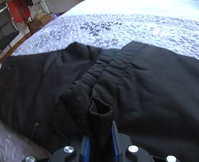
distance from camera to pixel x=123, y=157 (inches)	2.6
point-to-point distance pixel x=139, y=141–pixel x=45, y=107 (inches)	5.9
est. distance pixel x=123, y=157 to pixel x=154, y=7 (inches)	30.6
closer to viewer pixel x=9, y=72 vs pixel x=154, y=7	pixel x=9, y=72
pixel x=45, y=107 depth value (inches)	7.4
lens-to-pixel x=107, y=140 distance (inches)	3.8
